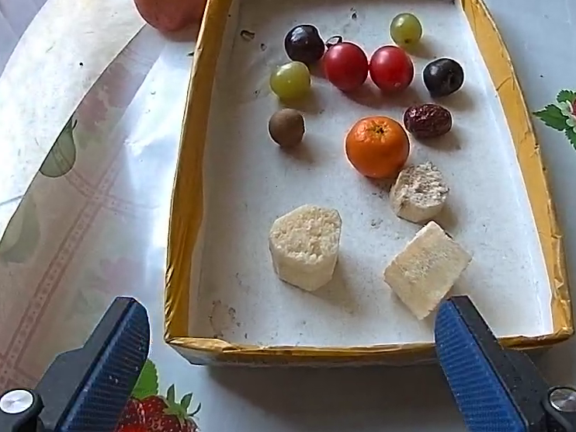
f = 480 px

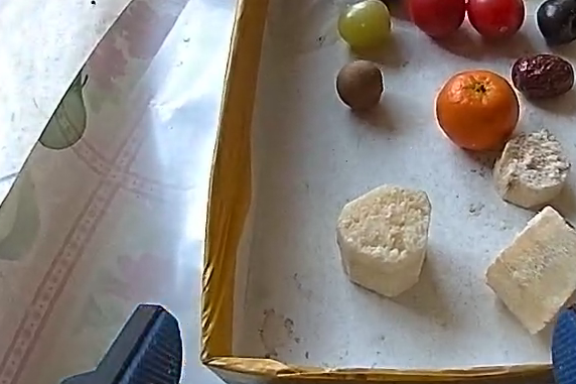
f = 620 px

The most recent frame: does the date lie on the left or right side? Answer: right
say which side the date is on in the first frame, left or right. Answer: right
